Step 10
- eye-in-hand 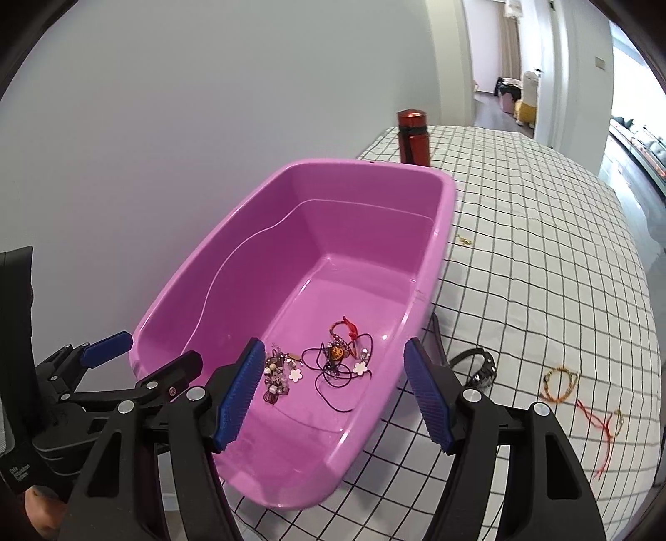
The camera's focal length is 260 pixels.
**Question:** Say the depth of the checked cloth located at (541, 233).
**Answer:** 39.6 centimeters

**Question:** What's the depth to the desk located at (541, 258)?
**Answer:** 36.5 centimeters

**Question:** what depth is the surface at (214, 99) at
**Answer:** 28.3 centimeters

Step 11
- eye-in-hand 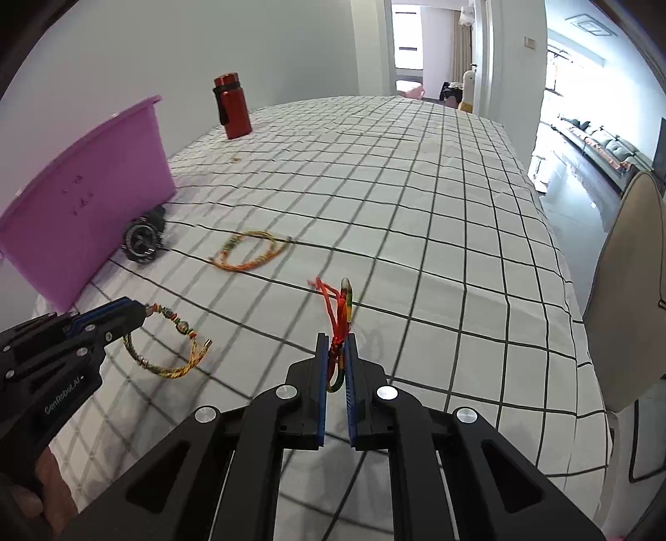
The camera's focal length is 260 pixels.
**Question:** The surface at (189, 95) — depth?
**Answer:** 53.4 centimeters

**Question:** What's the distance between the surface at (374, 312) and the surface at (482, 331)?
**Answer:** 8.3 centimeters

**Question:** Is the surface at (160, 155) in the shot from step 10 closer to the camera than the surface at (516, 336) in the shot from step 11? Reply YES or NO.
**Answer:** NO

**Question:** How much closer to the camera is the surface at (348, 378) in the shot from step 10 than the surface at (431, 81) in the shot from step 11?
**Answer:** 345.7 centimeters

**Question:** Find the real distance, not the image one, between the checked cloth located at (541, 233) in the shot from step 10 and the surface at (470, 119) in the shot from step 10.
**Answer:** 186.5 centimeters

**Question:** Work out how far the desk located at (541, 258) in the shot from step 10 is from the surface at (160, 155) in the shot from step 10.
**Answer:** 64.7 centimeters

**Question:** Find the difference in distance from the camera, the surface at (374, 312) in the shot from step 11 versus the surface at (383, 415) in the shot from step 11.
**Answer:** 11.5 centimeters

